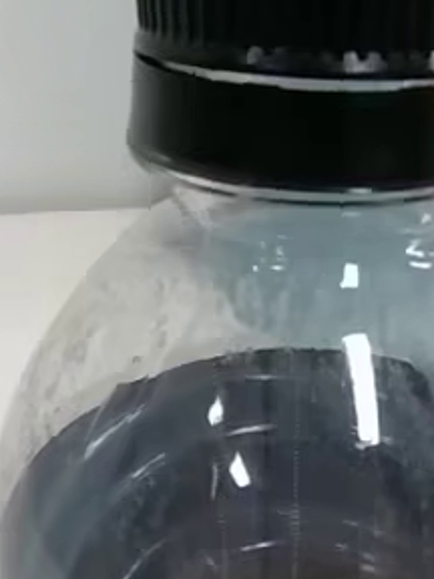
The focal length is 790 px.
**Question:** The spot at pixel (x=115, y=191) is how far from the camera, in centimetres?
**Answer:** Approx. 45.2 cm.

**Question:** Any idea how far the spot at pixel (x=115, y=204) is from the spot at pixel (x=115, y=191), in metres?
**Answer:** Approx. 0.007 m.

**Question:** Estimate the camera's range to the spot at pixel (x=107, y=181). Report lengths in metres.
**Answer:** Approx. 0.449 m.

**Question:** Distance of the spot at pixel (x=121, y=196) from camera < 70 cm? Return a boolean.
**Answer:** True

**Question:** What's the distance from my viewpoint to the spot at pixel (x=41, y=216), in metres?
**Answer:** Approx. 0.435 m.

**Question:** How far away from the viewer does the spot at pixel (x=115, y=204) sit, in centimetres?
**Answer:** Approx. 45.6 cm.

